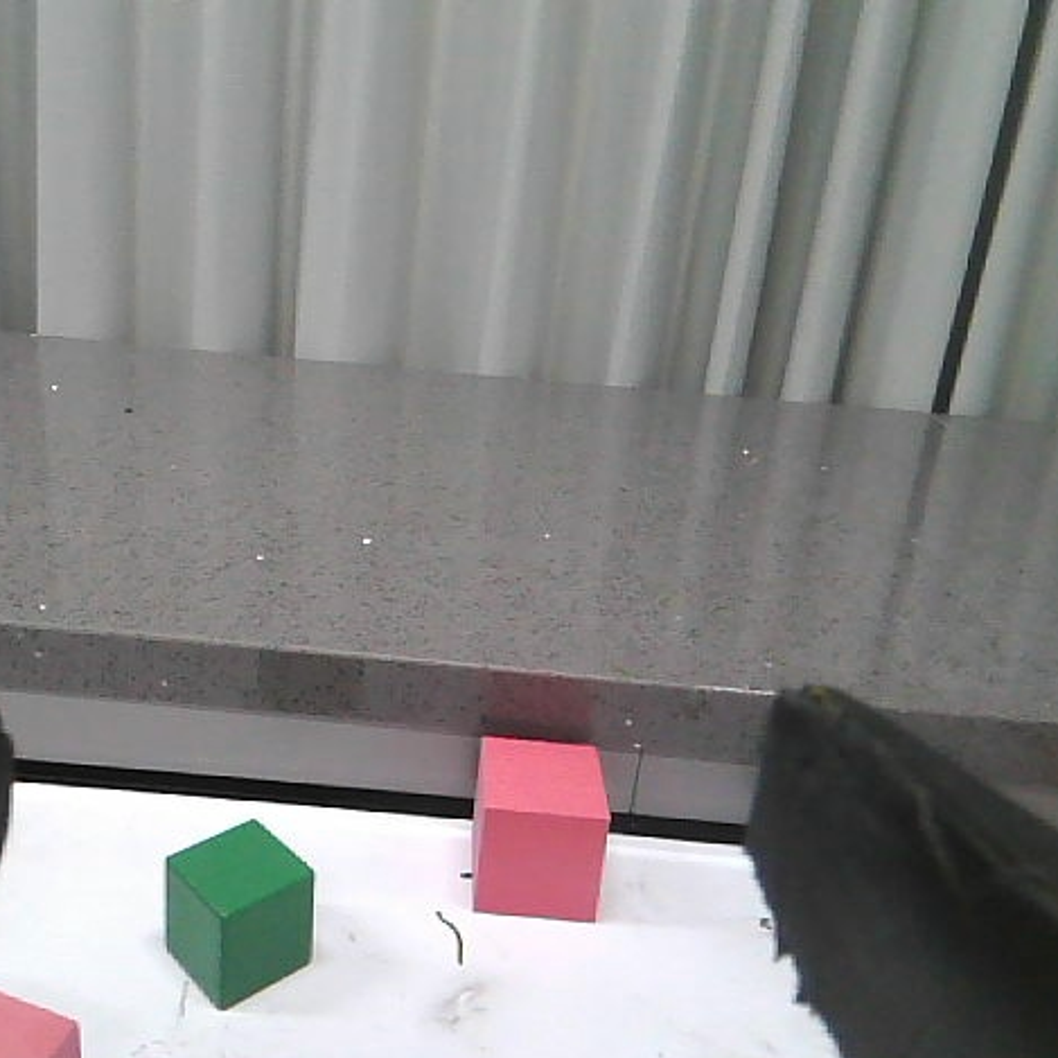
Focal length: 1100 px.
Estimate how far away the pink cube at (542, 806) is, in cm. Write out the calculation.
True size: about 8.1 cm
Endpoints: (532, 914), (548, 743)
Size in the image = sqrt((548 - 532)^2 + (914 - 743)^2) = 172 px
Depth = focal length * true size / size in the image = 1100 * 8.1 / 172 = 51.8 cm
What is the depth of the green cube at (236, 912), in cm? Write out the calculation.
True size: about 7.5 cm
Endpoints: (168, 946), (313, 874)
Size in the image = sqrt((313 - 168)^2 + (946 - 874)^2) = 162 px
Depth = focal length * true size / size in the image = 1100 * 7.5 / 162 = 50.9 cm
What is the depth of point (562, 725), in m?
0.583
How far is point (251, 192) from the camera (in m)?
1.137
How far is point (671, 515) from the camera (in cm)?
80.4
